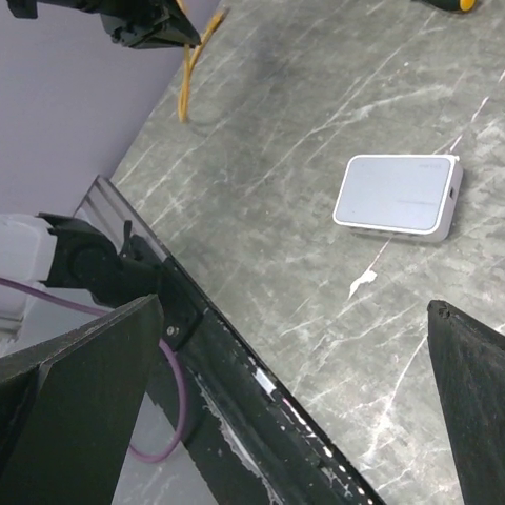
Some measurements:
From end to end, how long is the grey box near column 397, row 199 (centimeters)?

approximately 10.6 centimeters

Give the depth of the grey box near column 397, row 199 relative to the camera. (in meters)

approximately 0.387 meters

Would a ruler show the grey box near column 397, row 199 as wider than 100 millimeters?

no

